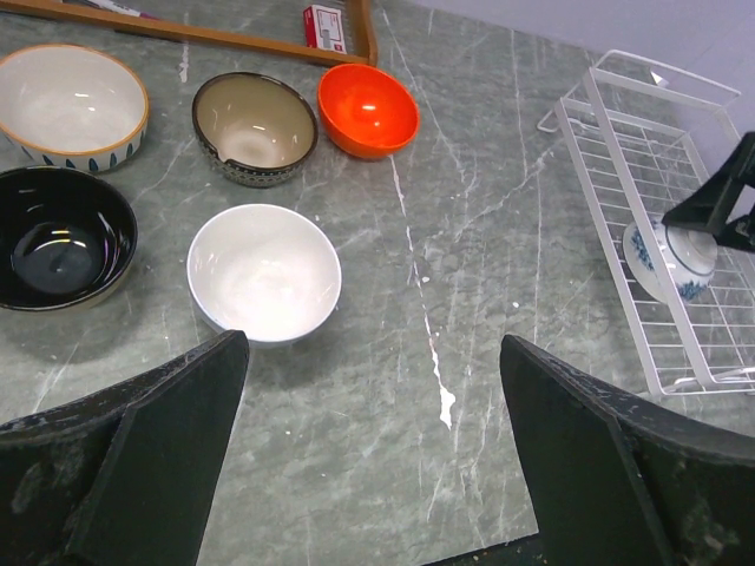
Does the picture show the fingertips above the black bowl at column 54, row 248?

No.

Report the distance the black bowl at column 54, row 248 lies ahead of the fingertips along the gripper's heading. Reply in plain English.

Counting only the direction the gripper points, the black bowl at column 54, row 248 is ahead of the jaw tips by 6 in.

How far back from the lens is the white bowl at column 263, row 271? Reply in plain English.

The distance from the camera to the white bowl at column 263, row 271 is 16 in.

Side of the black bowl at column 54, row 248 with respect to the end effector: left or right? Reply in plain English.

Relative to the gripper, the black bowl at column 54, row 248 is on the left.

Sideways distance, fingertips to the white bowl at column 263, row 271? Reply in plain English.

Relative to the jaws, the side-to-side position of the white bowl at column 263, row 271 is 4 in left.

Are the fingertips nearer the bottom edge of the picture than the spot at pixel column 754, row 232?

Yes.

